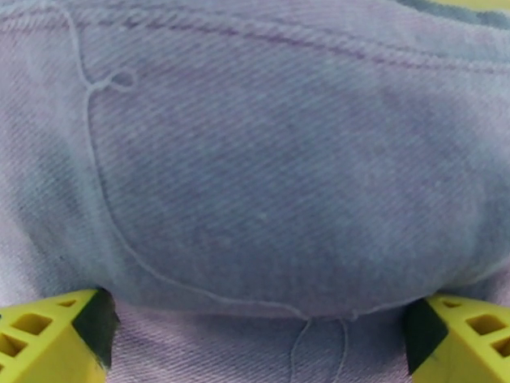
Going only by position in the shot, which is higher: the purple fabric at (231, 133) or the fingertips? In the shot, the purple fabric at (231, 133) appears higher than the fingertips.
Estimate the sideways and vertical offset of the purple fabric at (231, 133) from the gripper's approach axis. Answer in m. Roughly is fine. The gripper should go 0.01 meters to the left and 0.05 meters up.
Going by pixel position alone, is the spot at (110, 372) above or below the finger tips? In the photo, the spot at (110, 372) is below the finger tips.
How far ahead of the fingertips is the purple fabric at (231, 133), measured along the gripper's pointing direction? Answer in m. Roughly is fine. 0.02 meters.
